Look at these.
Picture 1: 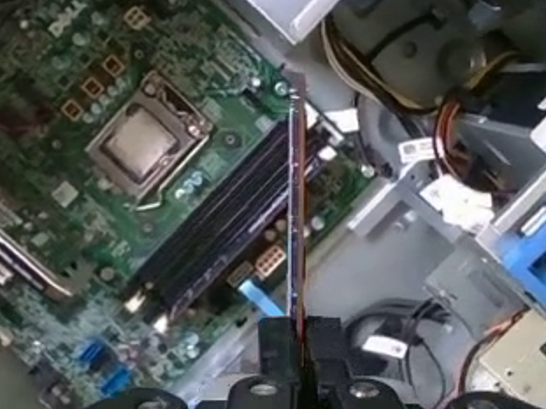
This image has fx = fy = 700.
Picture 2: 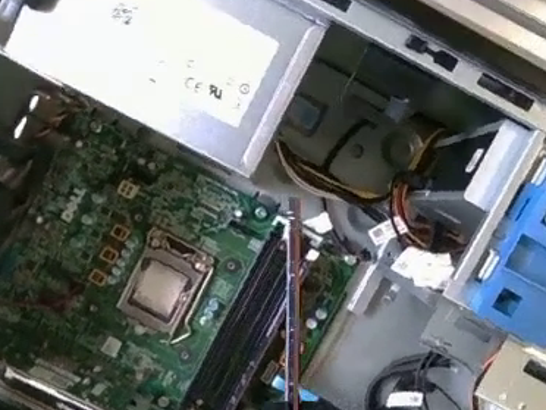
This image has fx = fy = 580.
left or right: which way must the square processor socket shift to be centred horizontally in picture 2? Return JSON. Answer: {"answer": "right"}
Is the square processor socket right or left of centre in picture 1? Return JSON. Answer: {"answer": "left"}
